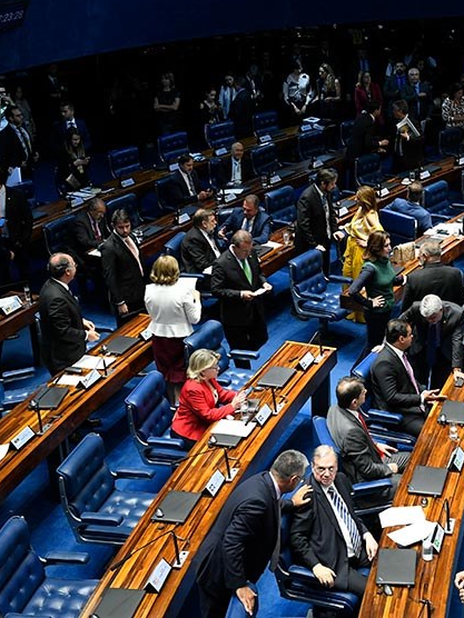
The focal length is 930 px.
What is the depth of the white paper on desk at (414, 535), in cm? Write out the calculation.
Endpoints: (393, 542), (435, 524)
True size ≈ 27.9 cm
Size in pixels = √((435 - 393)² + (542 - 524)²) = 46 px
Depth = focal length × true size / size in pixels = 930 × 27.9 / 46 = 564.1 cm
